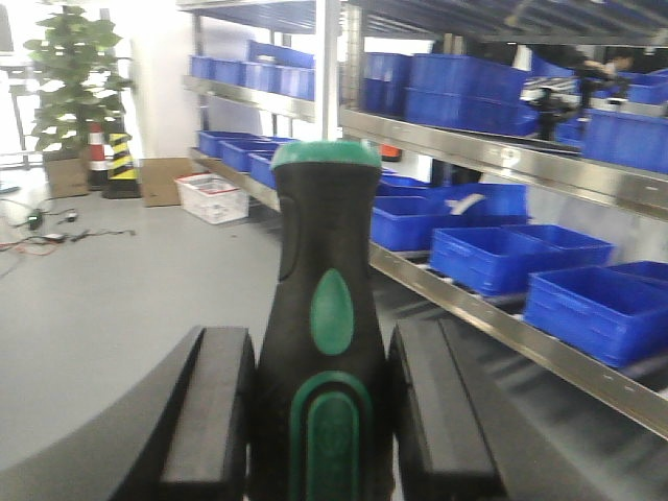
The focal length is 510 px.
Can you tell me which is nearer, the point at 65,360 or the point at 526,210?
the point at 65,360

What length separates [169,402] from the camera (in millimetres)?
83

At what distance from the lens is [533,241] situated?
6.899 feet

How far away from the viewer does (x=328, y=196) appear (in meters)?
0.11

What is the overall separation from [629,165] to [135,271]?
2263mm

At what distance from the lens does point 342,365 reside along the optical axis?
0.10 metres

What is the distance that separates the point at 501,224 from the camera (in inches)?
96.59

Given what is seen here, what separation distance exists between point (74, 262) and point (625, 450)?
2620 millimetres

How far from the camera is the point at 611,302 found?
1786mm

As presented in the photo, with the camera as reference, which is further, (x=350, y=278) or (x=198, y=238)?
(x=198, y=238)

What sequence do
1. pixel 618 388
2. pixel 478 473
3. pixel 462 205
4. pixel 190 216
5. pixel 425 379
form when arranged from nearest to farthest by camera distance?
1. pixel 478 473
2. pixel 425 379
3. pixel 618 388
4. pixel 462 205
5. pixel 190 216

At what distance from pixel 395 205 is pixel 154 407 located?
8.165 ft

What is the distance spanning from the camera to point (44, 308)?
2.34 m

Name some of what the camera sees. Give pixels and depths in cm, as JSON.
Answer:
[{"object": "green cap", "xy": [328, 153], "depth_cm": 10.9}]

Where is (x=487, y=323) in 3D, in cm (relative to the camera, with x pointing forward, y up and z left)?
(173.7, -31.7, -55.0)

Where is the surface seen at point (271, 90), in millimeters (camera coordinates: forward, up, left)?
(2755, 738, 276)

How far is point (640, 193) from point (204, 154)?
3.04 meters

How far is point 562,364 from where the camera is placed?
1.53m
